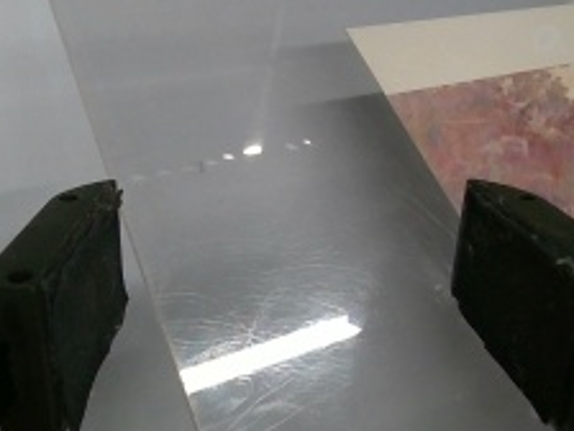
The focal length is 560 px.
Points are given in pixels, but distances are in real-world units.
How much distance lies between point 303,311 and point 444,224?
0.053m

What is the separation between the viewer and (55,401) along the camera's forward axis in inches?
2.77

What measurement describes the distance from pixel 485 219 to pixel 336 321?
58mm

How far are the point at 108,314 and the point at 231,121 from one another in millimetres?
74

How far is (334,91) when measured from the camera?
165mm

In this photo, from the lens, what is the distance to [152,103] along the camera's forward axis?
0.142 metres

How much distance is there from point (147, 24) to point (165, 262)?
0.219 ft

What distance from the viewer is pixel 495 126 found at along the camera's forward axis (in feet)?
0.452

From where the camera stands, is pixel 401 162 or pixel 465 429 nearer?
pixel 465 429

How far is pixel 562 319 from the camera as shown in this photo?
0.254 ft

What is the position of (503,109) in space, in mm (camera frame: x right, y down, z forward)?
(54, -26, 142)

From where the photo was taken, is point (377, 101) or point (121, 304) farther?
point (377, 101)

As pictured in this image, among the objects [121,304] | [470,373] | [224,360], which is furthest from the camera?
[470,373]

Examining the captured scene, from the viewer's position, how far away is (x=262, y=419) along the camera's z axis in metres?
0.126

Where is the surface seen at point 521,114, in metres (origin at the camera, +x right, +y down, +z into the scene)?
(0.059, -0.025, 0.143)

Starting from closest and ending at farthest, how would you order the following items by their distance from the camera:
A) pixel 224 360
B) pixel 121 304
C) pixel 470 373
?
pixel 121 304
pixel 224 360
pixel 470 373

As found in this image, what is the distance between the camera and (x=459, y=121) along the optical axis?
5.31 inches

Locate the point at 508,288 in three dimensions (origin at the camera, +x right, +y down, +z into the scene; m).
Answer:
(0.034, 0.011, 0.088)

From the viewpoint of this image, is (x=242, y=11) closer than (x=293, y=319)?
No

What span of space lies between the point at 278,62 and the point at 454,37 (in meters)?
0.049

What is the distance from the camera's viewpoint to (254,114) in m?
0.153

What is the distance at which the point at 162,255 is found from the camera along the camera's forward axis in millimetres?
130

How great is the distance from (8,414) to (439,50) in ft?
0.419
